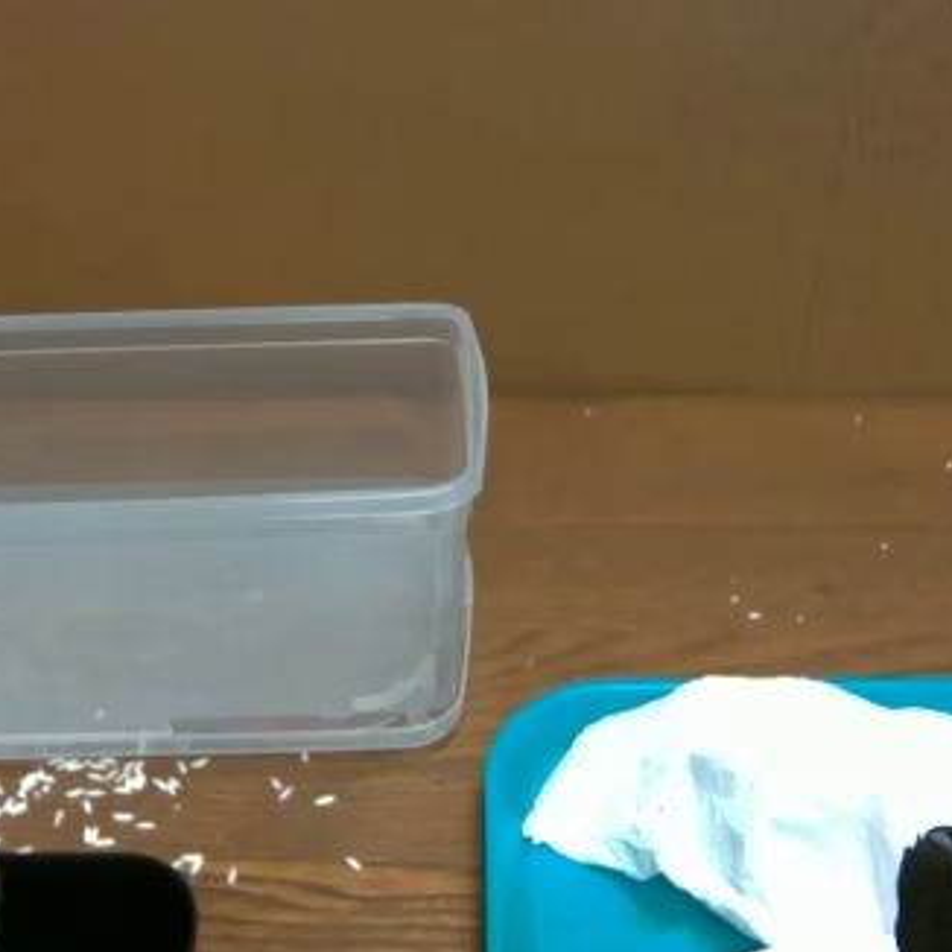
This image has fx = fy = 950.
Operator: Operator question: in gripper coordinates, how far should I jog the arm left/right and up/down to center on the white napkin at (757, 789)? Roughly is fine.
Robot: right by 8 cm, down by 11 cm
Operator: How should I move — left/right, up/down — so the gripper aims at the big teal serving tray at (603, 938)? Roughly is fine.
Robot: right by 4 cm, down by 15 cm
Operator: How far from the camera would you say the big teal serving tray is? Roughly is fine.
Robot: 27 cm
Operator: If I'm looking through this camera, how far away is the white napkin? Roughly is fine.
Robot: 26 cm
